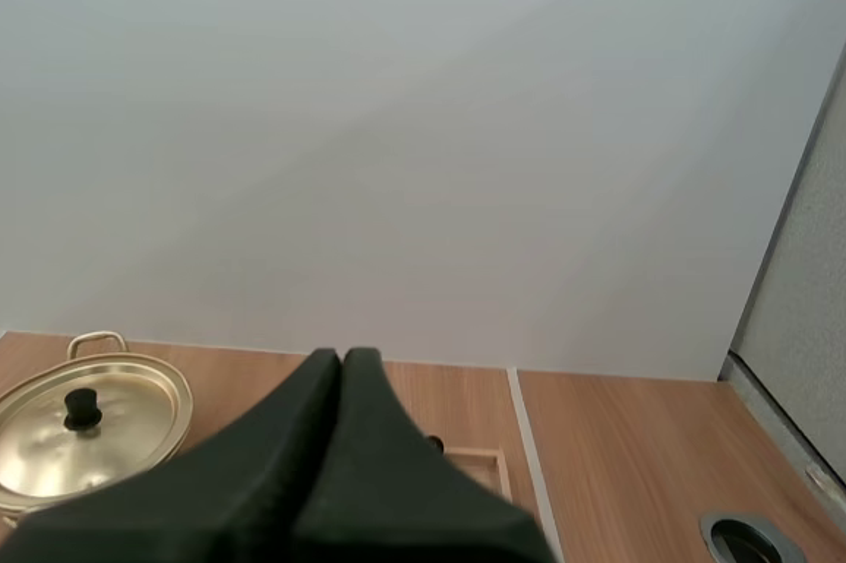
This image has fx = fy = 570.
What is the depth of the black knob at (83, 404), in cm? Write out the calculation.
Real size: about 3.2 cm
Edges: (83, 388), (83, 429)
Size in the image = 429 - 388 = 41 px
Depth = focal length * real size / size in the image = 570 * 3.2 / 41 = 44.5 cm
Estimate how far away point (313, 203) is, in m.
0.602
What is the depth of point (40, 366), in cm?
62.8
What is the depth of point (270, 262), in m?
0.632
